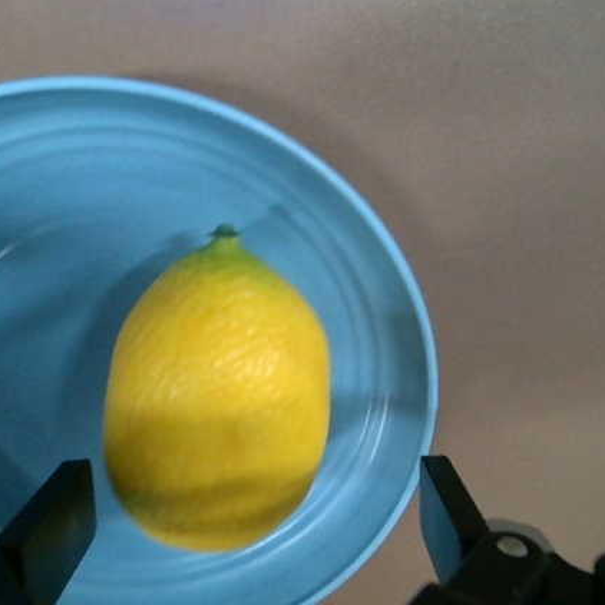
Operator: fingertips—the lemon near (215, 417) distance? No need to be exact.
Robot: 4 centimetres
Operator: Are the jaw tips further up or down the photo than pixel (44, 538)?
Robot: up
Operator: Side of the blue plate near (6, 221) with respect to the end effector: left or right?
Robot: left
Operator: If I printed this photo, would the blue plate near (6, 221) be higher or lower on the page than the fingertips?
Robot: higher
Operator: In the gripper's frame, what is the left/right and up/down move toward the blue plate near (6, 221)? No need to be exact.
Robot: left by 7 centimetres and up by 7 centimetres
